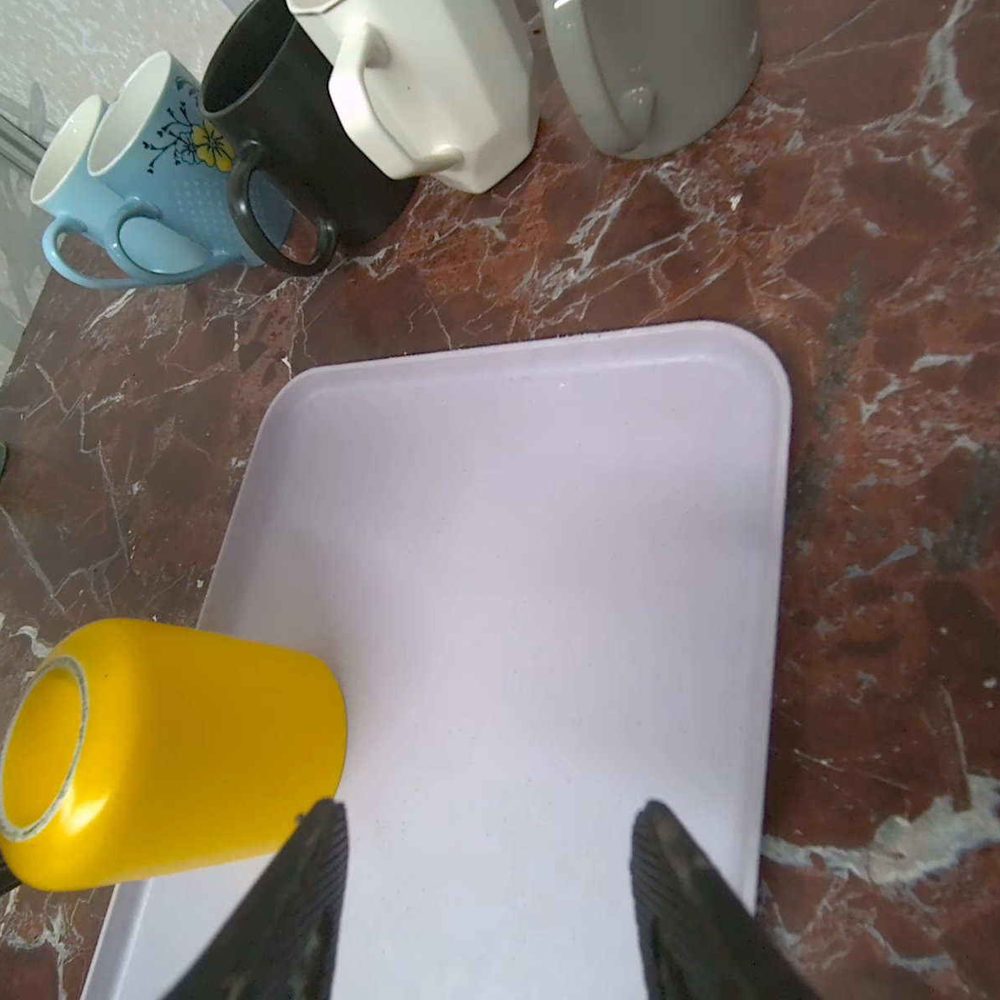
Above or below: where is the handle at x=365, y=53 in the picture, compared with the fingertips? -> The handle at x=365, y=53 appears above the fingertips in the picture.
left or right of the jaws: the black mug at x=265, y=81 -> My answer: left.
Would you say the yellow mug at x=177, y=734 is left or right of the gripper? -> Left.
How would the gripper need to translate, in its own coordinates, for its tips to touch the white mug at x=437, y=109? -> To get to the white mug at x=437, y=109: 2 cm left, 12 cm up and 24 cm forward.
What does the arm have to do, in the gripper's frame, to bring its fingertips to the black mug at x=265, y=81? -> In the end effector's own frame, reaching the black mug at x=265, y=81 takes a move of 10 cm left, 14 cm up and 26 cm forward.
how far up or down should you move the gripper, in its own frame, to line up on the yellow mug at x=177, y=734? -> The TCP, moving up or down in the gripper's frame to center on the yellow mug at x=177, y=734, needs to go 6 cm down.
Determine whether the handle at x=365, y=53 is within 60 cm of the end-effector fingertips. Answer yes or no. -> yes
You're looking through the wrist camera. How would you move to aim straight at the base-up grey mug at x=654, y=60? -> Go 7 cm right and 13 cm up.
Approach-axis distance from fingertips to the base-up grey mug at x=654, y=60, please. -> About 20 cm.
